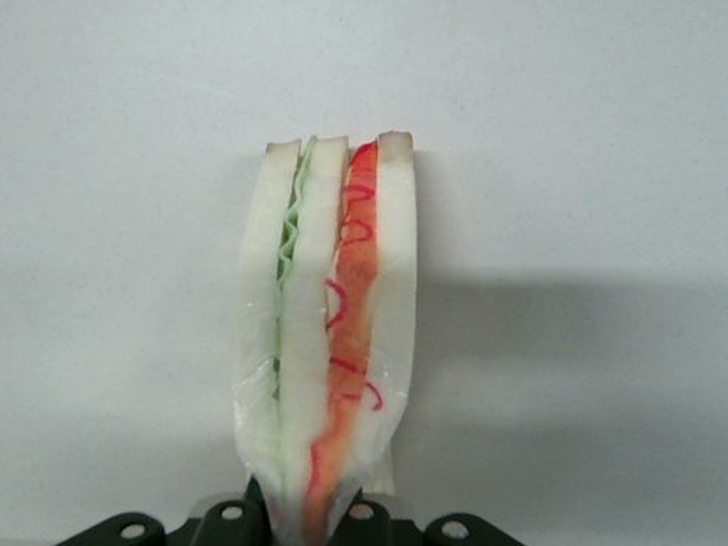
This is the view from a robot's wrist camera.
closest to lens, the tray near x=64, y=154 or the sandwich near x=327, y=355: sandwich
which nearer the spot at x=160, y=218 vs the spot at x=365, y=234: spot at x=365, y=234
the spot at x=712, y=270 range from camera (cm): 20.0
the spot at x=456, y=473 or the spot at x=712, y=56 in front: spot at x=712, y=56
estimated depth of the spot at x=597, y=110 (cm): 19.4
